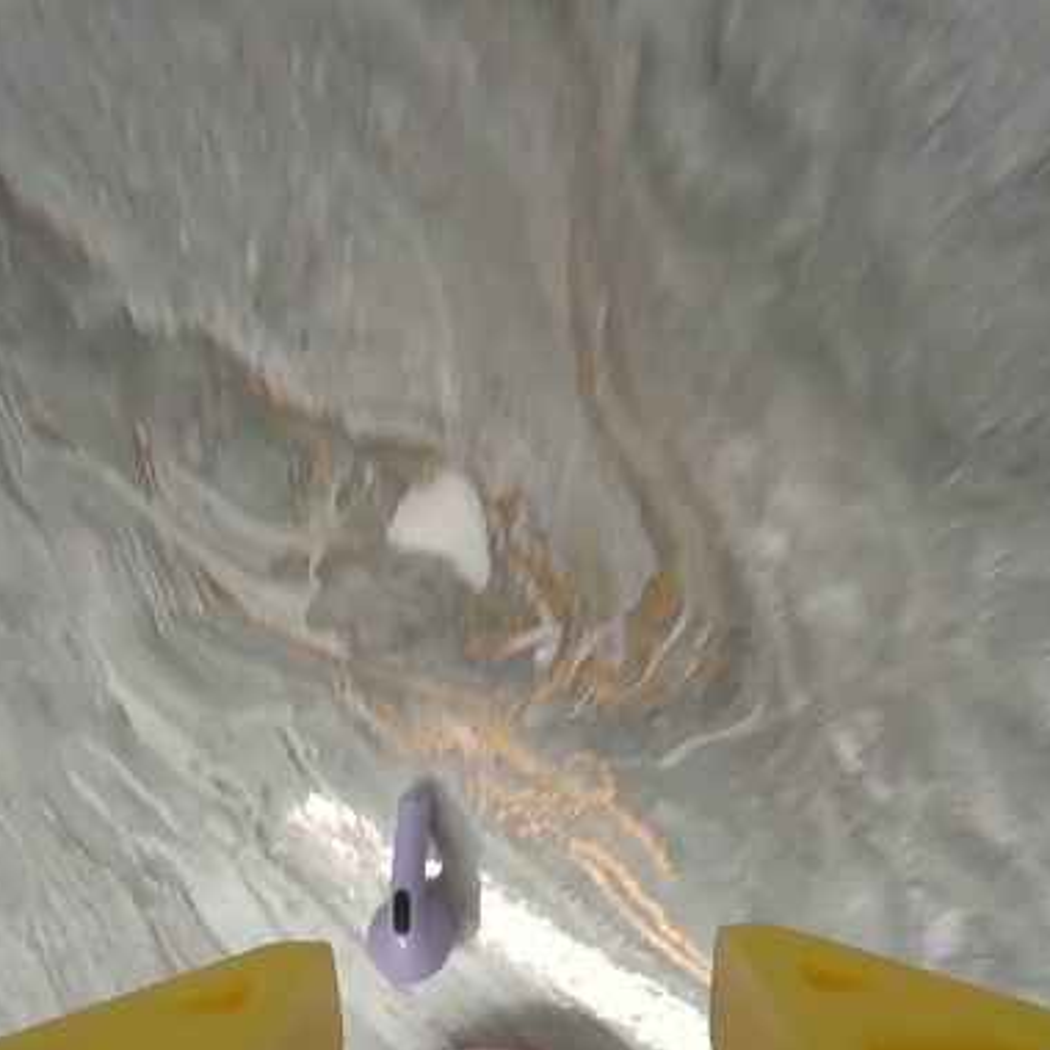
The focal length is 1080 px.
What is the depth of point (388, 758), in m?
0.201
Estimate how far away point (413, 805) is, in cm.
19.5
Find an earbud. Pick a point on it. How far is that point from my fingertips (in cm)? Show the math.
Where the fingertips would meet: pixel (524, 981), depth ≈ 9.3 cm
Earbud: pixel (413, 932), depth ≈ 18.6 cm
Ahead = object depth − fingertip depth = 18.6 − 9.3 = 9.3 cm
Right of the fingertips ≈ -1.8 cm
Down from the fingertips ≈ 2.7 cm
Distance = √(ahead² + right² + down²) = √(9.3² + (-1.8)² + 2.7²) = 9.8 cm
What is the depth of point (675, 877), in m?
0.181
